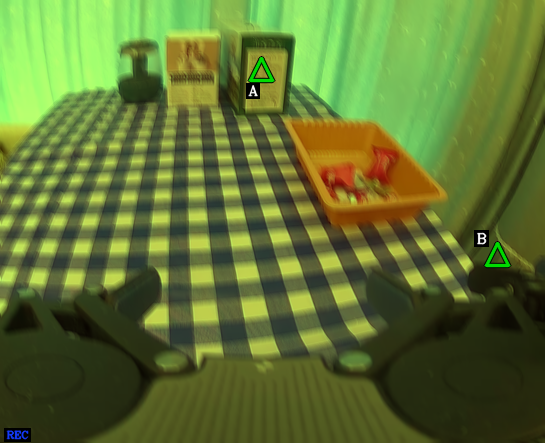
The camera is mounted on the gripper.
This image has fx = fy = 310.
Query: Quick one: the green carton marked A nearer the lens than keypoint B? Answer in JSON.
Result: {"estimate": true}
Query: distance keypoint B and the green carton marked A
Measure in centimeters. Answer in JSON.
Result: {"estimate_cm": 118.8}
